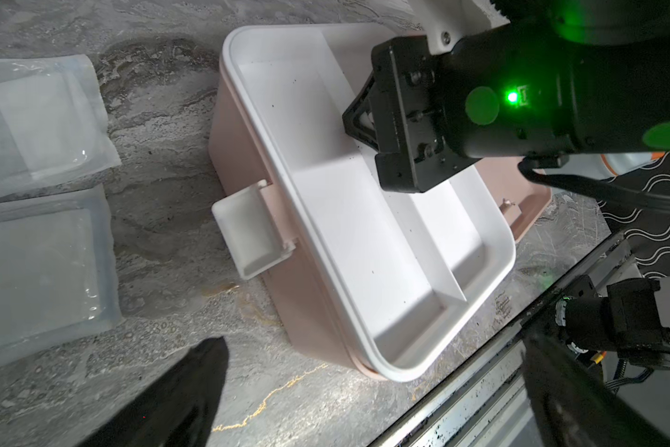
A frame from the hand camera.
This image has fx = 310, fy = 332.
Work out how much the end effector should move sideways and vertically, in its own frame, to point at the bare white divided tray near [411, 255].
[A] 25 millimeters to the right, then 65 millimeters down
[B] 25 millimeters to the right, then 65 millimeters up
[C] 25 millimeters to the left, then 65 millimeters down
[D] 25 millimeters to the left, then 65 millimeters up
[A] 25 millimeters to the right, then 65 millimeters down
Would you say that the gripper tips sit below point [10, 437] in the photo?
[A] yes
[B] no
[B] no
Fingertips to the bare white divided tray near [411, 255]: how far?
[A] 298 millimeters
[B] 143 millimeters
[B] 143 millimeters
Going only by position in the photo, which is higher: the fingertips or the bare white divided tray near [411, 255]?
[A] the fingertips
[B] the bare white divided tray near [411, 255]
[B] the bare white divided tray near [411, 255]
